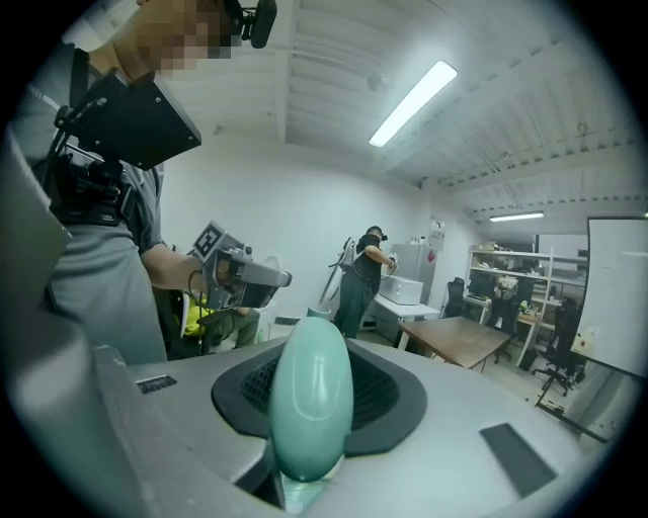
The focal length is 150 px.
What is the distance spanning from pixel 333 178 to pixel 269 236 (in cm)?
154.7

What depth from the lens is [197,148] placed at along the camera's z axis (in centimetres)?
206.4

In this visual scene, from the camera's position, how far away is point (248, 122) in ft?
6.975

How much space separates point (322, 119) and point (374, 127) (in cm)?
83.7

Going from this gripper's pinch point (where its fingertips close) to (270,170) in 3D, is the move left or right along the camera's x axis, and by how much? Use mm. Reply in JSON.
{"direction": "left", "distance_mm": 857}

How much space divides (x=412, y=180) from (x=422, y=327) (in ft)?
10.778

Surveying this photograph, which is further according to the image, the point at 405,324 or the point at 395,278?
the point at 395,278

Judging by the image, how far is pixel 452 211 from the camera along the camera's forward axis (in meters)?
3.055

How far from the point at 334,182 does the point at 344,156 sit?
24.91 inches

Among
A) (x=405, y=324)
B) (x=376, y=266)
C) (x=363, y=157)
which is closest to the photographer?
(x=405, y=324)

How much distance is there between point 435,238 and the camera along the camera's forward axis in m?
2.884

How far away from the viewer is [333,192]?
2.642 m

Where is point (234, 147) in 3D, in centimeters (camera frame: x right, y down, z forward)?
(-156.7, -194.6, 222.6)

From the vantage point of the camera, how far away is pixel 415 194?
305.0 cm

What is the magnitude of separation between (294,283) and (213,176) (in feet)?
7.834

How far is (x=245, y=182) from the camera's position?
7.609 ft

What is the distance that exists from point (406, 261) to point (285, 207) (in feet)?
7.522

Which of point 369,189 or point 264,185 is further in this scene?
point 369,189

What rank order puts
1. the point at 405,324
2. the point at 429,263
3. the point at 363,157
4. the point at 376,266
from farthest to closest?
the point at 363,157 > the point at 429,263 > the point at 376,266 > the point at 405,324

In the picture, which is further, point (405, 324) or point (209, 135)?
point (209, 135)

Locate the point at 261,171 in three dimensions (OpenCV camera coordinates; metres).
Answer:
(-1.018, -1.430, 2.363)

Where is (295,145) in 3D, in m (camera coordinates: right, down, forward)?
(-0.470, -2.013, 2.455)

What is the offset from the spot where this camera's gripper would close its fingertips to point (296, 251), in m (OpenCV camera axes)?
(-0.407, -0.096, 2.448)

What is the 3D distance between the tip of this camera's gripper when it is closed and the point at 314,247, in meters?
2.519

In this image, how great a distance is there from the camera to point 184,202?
2.096 meters

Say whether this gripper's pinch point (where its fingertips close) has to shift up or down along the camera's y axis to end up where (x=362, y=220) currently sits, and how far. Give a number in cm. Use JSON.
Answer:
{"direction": "up", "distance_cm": 69.4}

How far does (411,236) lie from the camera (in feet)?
10.001
